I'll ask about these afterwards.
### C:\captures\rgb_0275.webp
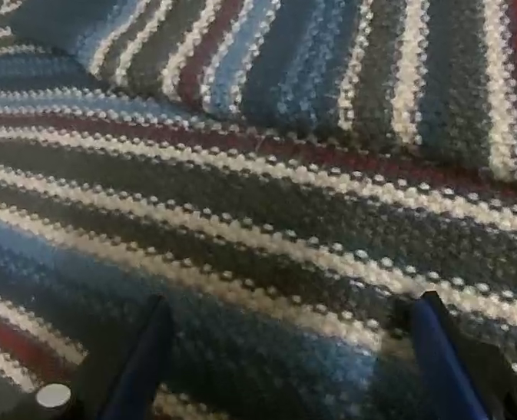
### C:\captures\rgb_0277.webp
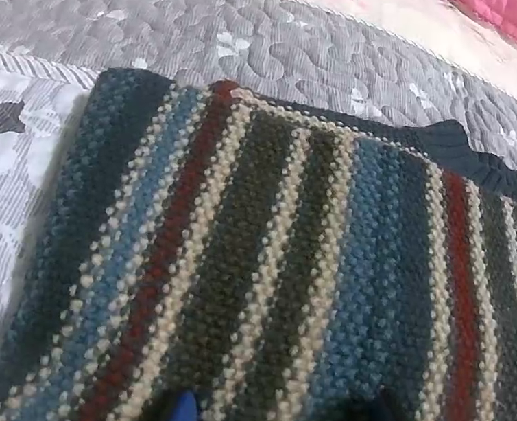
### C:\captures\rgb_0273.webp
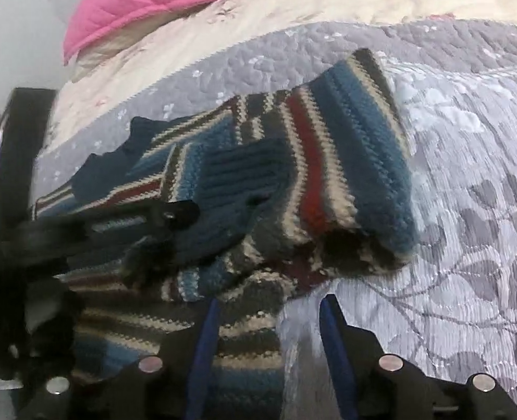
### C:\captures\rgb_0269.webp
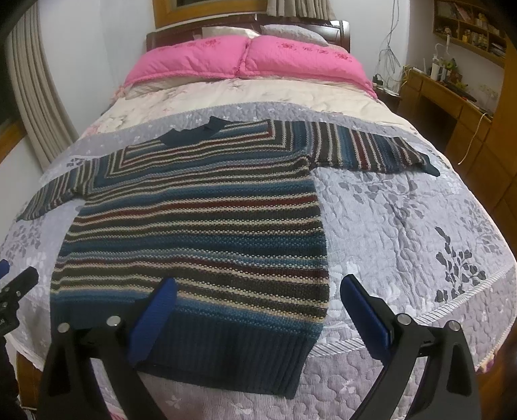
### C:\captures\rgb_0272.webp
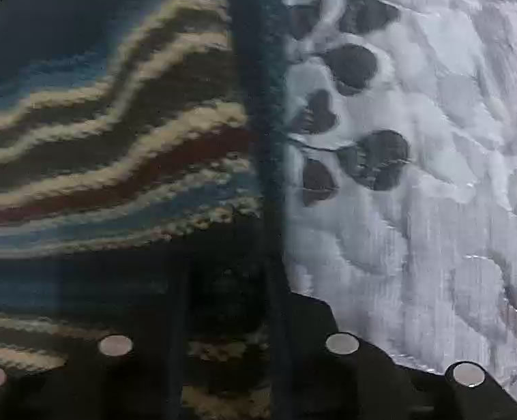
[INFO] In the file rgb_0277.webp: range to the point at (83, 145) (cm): 14.4
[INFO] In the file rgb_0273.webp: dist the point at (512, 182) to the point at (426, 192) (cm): 5.7
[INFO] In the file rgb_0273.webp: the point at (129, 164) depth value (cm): 34.5
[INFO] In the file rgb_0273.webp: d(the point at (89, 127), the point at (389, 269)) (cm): 56.0
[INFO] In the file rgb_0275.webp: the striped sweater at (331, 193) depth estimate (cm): 13.7
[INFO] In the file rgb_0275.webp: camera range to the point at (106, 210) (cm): 16.6
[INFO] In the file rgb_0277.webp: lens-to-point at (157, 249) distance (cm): 12.7
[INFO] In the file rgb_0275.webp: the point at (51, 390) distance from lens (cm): 7.7
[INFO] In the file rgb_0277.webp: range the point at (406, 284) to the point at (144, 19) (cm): 21.6
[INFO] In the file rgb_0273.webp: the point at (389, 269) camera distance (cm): 15.5
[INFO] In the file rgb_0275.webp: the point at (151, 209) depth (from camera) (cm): 15.9
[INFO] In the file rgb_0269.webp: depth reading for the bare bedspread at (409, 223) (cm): 27.6
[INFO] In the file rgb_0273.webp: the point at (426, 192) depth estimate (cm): 16.8
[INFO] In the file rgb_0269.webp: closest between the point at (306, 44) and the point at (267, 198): point at (267, 198)
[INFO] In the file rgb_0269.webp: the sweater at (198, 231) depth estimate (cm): 28.6
